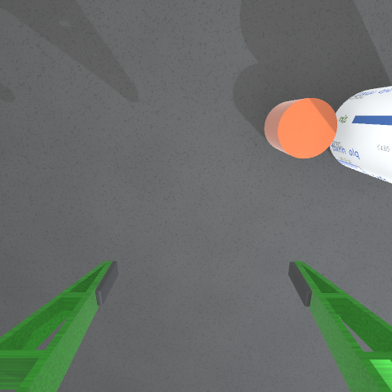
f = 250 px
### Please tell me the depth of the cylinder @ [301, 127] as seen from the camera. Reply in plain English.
In this image, the depth of the cylinder @ [301, 127] is roughly 6.9 in.

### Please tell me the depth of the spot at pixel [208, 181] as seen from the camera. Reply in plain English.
In this image, the depth of the spot at pixel [208, 181] is roughly 9.2 in.

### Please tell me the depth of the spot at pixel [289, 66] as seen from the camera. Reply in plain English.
In this image, the depth of the spot at pixel [289, 66] is roughly 8.0 in.

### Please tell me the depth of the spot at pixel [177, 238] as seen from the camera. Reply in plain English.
In this image, the depth of the spot at pixel [177, 238] is roughly 9.9 in.

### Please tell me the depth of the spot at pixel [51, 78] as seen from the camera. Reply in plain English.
In this image, the depth of the spot at pixel [51, 78] is roughly 8.3 in.

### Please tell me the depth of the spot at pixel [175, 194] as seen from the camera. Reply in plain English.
In this image, the depth of the spot at pixel [175, 194] is roughly 9.4 in.

